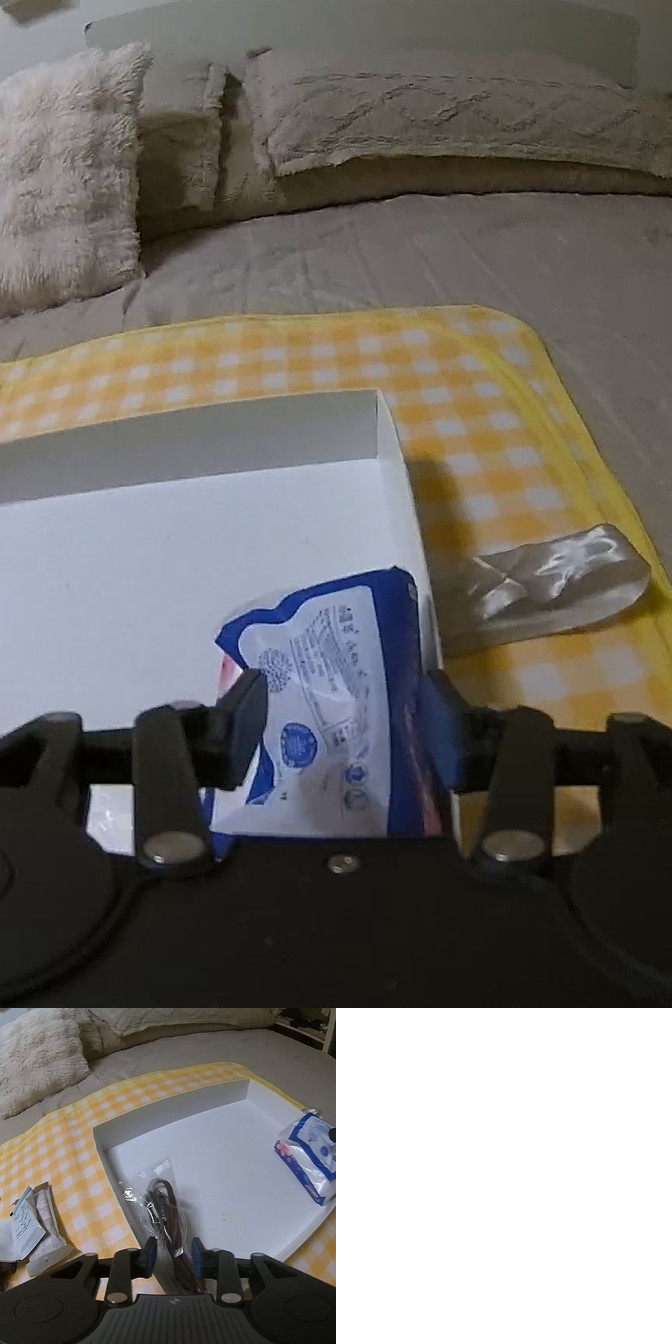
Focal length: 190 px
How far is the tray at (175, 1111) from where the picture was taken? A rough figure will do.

31 cm

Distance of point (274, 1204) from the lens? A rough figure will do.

22 cm

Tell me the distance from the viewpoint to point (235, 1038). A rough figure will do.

71 cm

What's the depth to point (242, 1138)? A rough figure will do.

29 cm

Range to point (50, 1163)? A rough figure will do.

30 cm

